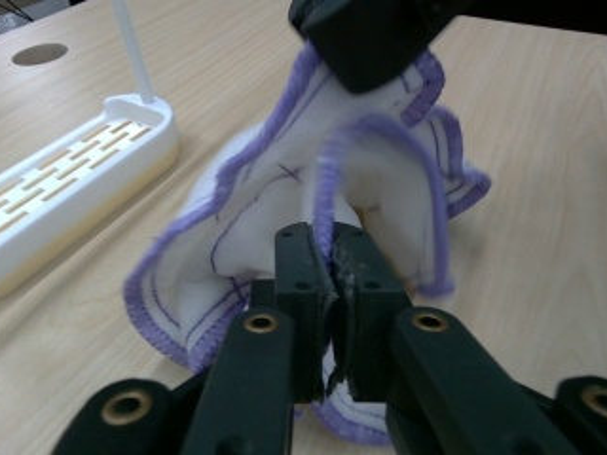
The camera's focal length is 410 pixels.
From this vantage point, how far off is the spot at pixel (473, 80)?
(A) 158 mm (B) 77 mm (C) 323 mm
C
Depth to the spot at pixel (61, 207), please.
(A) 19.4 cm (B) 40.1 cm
A
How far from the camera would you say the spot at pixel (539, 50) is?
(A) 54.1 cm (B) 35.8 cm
B
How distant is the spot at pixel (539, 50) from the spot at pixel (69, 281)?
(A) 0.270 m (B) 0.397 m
B
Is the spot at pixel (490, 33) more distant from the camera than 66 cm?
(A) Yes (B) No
B
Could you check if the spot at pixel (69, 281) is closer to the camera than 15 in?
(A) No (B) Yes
B
